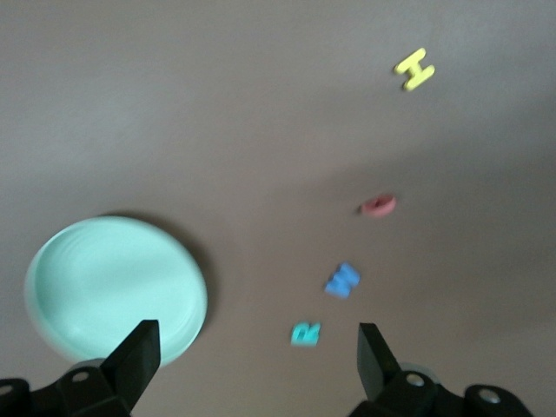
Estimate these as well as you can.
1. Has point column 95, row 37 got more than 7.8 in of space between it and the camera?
yes
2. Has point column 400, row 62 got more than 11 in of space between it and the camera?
yes
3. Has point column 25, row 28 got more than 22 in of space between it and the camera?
no
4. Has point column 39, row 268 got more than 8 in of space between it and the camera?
yes
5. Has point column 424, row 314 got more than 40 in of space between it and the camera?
no
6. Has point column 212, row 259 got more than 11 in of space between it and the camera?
yes
